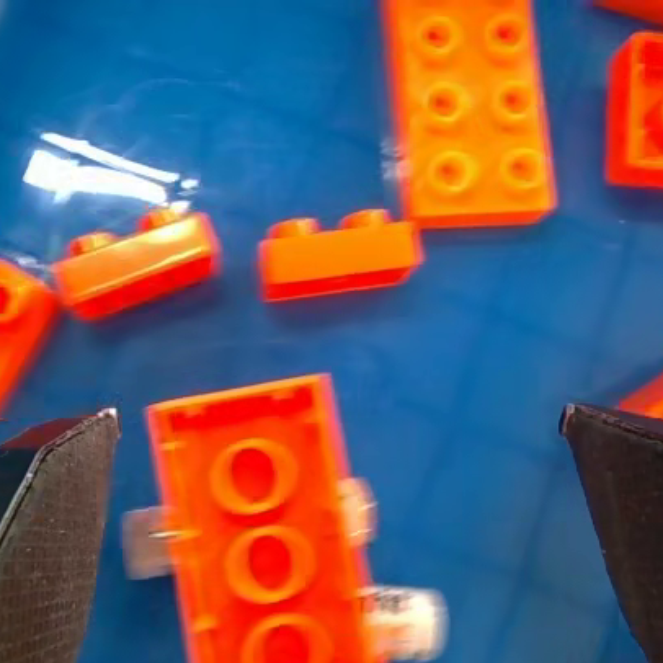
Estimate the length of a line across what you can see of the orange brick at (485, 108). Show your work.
Actual size ≈ 3.2 cm
Edges: (396, 117), (544, 103)
Size in pixels = √((544 − 396)² + (117 − 103)²) = 149 px
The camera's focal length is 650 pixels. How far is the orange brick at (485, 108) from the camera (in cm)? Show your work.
Depth = focal length × actual size / size in pixels = 650 × 3.2 / 149 = 14.0 cm
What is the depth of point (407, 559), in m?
0.135
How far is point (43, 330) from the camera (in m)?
0.133
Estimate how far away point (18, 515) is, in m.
0.067
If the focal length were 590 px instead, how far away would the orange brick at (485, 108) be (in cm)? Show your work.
Depth = focal length × actual size / size in pixels = 590 × 3.2 / 149 = 12.7 cm
